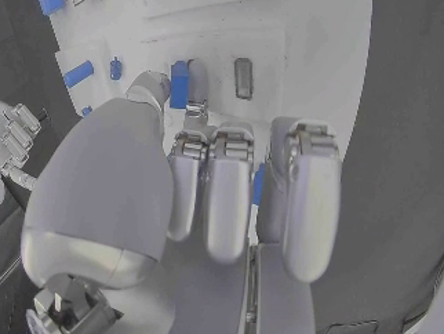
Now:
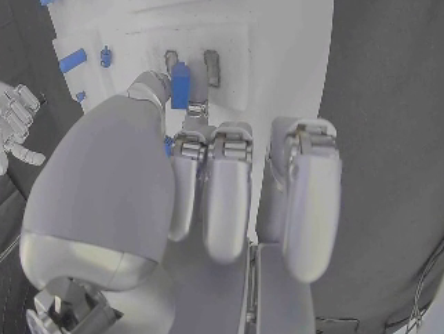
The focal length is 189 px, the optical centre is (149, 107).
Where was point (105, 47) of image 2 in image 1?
[115, 58]
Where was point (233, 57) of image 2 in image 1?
[268, 65]
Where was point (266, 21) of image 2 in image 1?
[304, 24]
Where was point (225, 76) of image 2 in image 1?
[258, 86]
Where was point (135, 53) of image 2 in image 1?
[151, 63]
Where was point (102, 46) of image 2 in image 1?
[112, 57]
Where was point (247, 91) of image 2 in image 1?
[281, 102]
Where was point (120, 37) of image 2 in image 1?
[133, 47]
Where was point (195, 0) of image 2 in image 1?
[224, 2]
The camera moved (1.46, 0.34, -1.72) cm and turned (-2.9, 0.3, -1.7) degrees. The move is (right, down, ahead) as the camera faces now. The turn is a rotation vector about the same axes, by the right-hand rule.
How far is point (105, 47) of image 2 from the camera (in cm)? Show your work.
Match in image 1: (115, 58)
Lens distortion: too large to triangulate
Estimated depth ≈ 21.0 cm
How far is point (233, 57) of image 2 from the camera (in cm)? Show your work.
Match in image 1: (268, 65)
Lens distortion: too large to triangulate
Estimated depth ≈ 11.1 cm
